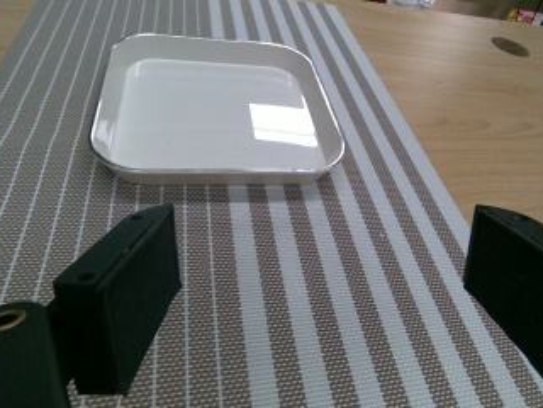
Q1. Let me know the depth of the spot at (340, 294). (in cm)
A1. 18.6 cm.

Q2. From the camera's point of view, is the spot at (384, 24) or the spot at (504, 371) farther away?
A2. The spot at (384, 24).

Q3. Distance of the spot at (423, 352) from the lens in cm?
A3. 17.2 cm.

Q4. How far away does the spot at (268, 310) sit from the point where this was shot in cm?
A4. 17.6 cm.

Q5. Estimate the camera's range to the spot at (513, 116). (in cm)
A5. 33.2 cm.

Q6. In this picture, how far from the camera is the spot at (284, 379) in cm?
A6. 15.6 cm.

Q7. Report the point-to-point distance between the spot at (504, 371) and the spot at (384, 24). (in cm)
A7. 38.5 cm.

